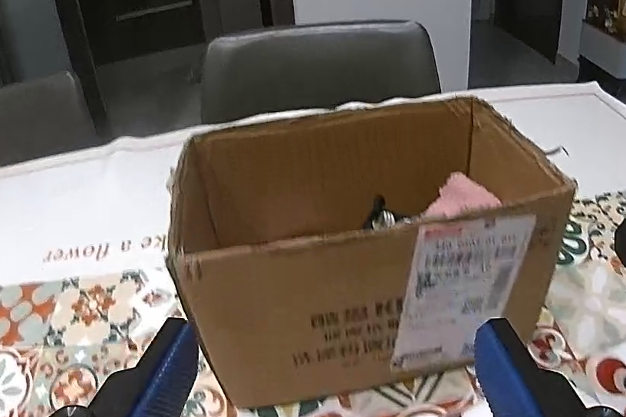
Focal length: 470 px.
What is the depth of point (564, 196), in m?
0.248
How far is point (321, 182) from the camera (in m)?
0.379
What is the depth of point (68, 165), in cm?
63.0
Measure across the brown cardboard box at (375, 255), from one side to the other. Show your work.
Actual size ≈ 20.1 cm
Edges: (354, 110), (394, 380)
Size in pixels = √((394 − 354)² + (380 − 110)²) = 273 px
